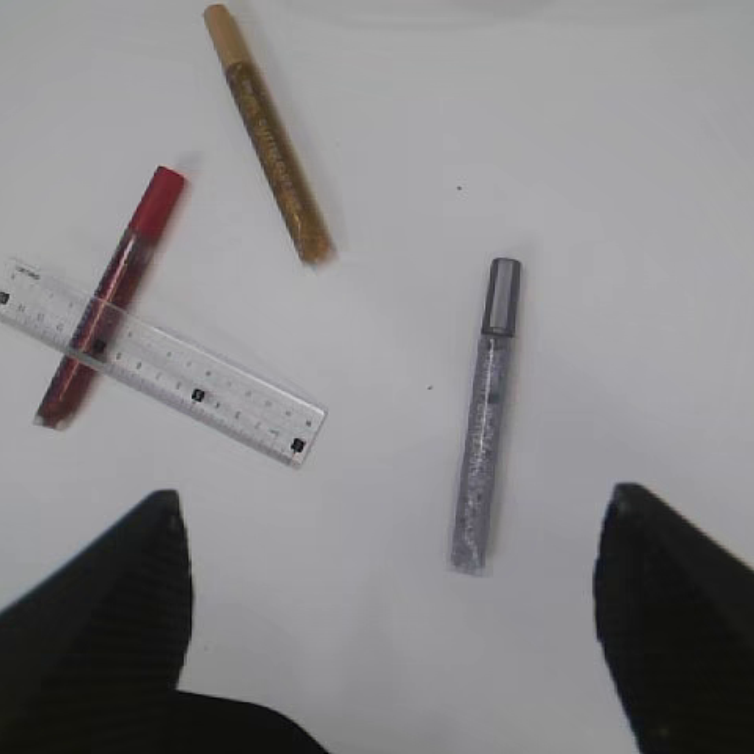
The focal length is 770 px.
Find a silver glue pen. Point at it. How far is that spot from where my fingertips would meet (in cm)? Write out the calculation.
Where the fingertips would meet: at (388, 508), depth ≈ 12.1 cm
Silver glue pen: at (484, 417), depth ≈ 31.2 cm
Ahead = object depth - fingertip depth = 31.2 - 12.1 = 19.1 cm
Right of the fingertips ≈ 3.7 cm
Down from the fingertips ≈ 0.3 cm
Total distance = √(ahead² + right² + down²) = √(19.1² + 3.7² + 0.3²) = 19.5 cm
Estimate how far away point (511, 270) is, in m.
0.317
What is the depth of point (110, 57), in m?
0.373
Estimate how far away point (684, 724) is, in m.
0.090
